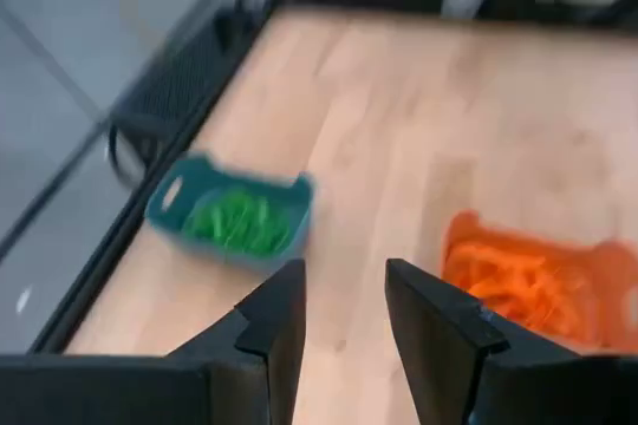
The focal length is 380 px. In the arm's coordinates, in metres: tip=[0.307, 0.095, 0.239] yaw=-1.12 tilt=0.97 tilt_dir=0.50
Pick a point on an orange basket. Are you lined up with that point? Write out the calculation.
Orange basket: pixel (570, 291)
Going straight down, the gripper lands at: (348, 413)
Error right in the picture: about 0.192 m
Error up in the picture: about 0.086 m
Picture right, in the arm's axes = (cos(yaw), sin(yaw)) = (cos(-1.12), sin(-1.12)) = (0.436, -0.900)
Picture up, in the arm's axes = (-sin(yaw), cos(yaw)) = (0.900, 0.436)
Move = error right * picture right + error up * picture up = 0.192 * (0.436, -0.900) + 0.086 * (0.900, 0.436) = (0.161, -0.135) m
New position = tip + move = (0.307, 0.095) + (0.161, -0.135) = (0.468, -0.040) m
Distance to move = sqrt(0.161^2 + (-0.135)^2) = 0.210 m
Lined up (within 0.02 m)? 0.210 >= 0.02, so no
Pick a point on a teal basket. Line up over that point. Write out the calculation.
Teal basket: pixel (194, 183)
Going straight down, the gripper lands at: (348, 413)
Error right in the picture: about -0.154 m
Error up in the picture: about 0.223 m
Picture right, in the arm's axes = (cos(yaw), sin(yaw)) = (cos(-1.12), sin(-1.12)) = (0.436, -0.900)
Picture up, in the arm's axes = (-sin(yaw), cos(yaw)) = (0.900, 0.436)
Move = error right * picture right + error up * picture up = -0.154 * (0.436, -0.900) + 0.223 * (0.900, 0.436) = (0.134, 0.236) m
New position = tip + move = (0.307, 0.095) + (0.134, 0.236) = (0.441, 0.331) m
Distance to move = sqrt(0.134^2 + 0.236^2) = 0.271 m
Lined up to begin with (within 0.02 m)? 0.271 >= 0.02, so no
